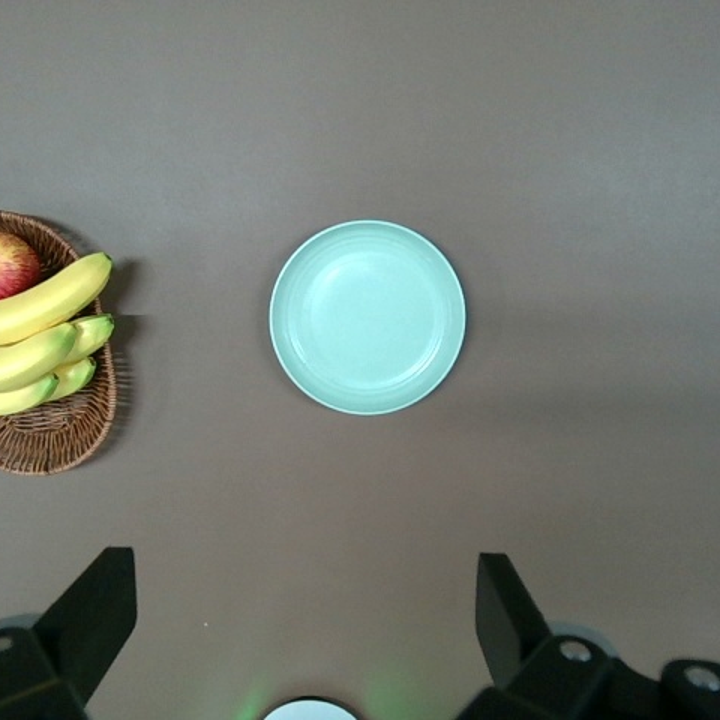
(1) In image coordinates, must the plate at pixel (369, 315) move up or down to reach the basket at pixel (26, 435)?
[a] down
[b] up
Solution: a
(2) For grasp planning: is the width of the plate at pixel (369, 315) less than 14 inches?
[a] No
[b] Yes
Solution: b
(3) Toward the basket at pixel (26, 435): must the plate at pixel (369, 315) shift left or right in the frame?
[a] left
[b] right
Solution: a
